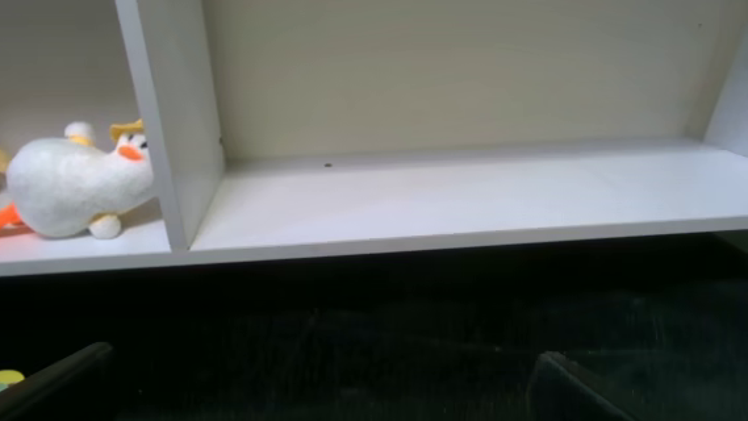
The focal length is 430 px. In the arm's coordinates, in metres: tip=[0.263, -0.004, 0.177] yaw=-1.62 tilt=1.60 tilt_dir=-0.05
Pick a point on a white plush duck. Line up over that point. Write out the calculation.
White plush duck: at (75, 187)
Spot straight below the gripper: below the image
Error right in the image ≈ -0.192 m
Error up in the image ≈ 0.214 m
Image right, in the arm's axes = (cos(yaw), sin(yaw)) = (cos(-1.62), sin(-1.62)) = (-0.049, -0.999)
Image up, in the arm's axes = (-sin(yaw), cos(yaw)) = (0.999, -0.049)
Move = error right × image right + error up × image up = -0.192 × (-0.049, -0.999) + 0.214 × (0.999, -0.049) = (0.223, 0.181) m
New position = tip + move = (0.263, -0.004) + (0.223, 0.181) = (0.486, 0.177) m
Distance to move = √(0.223² + 0.181²) = 0.287 m
Lined up before the move (within 0.02 m)? 0.287 ≥ 0.02, so no
